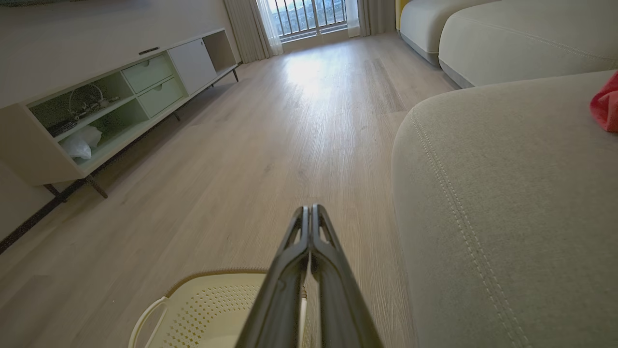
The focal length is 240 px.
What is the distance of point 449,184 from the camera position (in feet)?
0.871

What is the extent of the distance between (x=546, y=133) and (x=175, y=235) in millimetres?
955

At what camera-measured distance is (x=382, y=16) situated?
9.447ft

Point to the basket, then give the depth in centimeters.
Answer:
(208, 304), 49.6 centimeters

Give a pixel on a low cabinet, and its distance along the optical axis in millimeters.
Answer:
(105, 101), 1212 millimeters

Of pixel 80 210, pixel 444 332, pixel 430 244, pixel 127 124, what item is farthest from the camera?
pixel 127 124

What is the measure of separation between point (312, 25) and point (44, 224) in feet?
10.857

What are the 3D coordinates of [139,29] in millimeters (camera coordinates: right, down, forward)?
(-1222, -1051, 1692)

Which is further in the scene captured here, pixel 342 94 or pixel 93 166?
pixel 342 94

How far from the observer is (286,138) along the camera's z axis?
1215 millimetres

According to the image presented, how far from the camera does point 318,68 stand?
2189mm

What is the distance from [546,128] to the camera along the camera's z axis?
0.264 metres

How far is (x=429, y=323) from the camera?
0.809ft

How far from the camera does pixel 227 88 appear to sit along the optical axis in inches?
92.26

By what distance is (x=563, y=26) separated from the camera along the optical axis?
608mm

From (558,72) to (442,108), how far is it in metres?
0.445

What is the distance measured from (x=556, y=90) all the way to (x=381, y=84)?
4.180 ft

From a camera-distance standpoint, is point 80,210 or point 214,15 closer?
point 80,210

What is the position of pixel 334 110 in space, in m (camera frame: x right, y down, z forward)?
(0.149, -0.361, 1.365)
